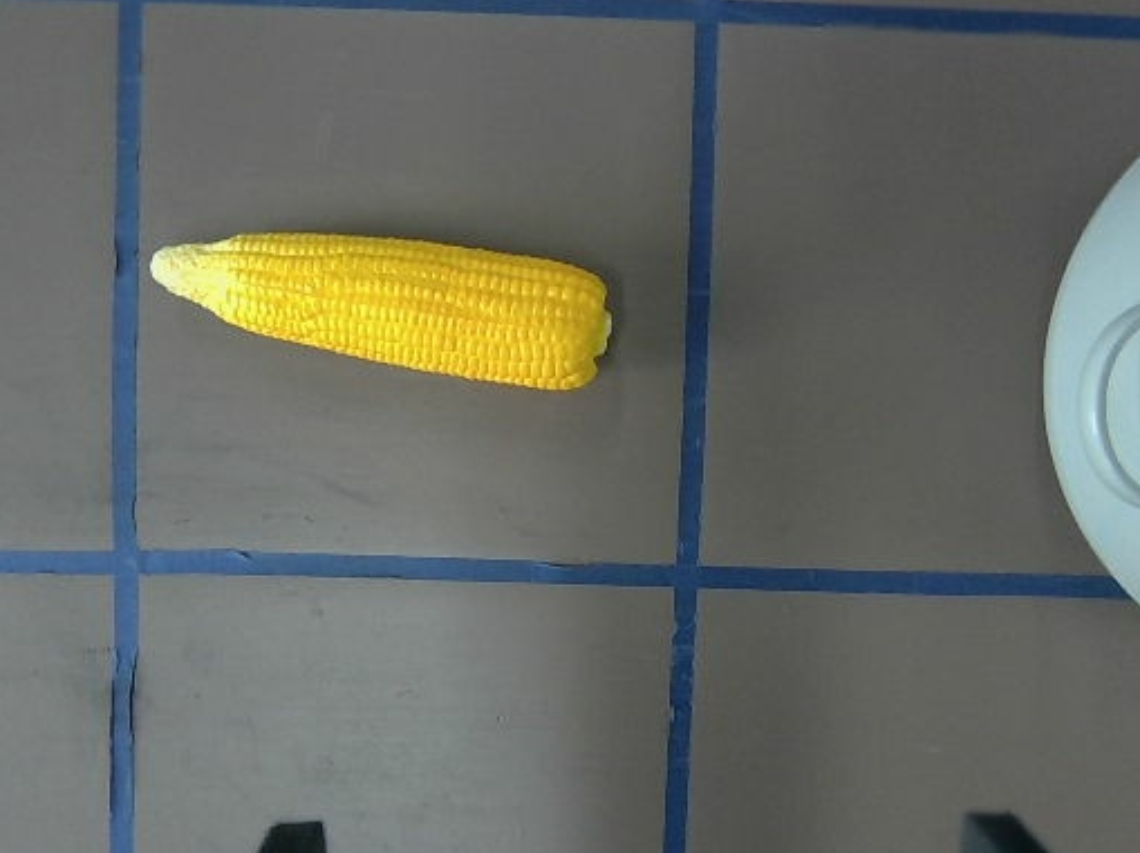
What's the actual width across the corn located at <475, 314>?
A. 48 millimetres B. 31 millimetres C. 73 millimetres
A
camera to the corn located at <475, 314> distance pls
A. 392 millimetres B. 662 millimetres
A
